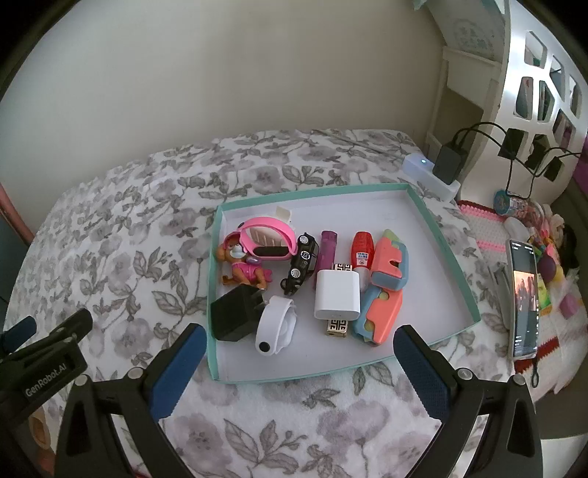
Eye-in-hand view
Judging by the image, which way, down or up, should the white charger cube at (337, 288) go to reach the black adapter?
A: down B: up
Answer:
B
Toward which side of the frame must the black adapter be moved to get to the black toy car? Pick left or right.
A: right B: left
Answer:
B
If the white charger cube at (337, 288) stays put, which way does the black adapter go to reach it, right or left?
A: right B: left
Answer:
B
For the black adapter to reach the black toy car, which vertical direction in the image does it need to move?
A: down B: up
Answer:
A
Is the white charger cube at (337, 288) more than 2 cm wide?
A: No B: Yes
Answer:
B
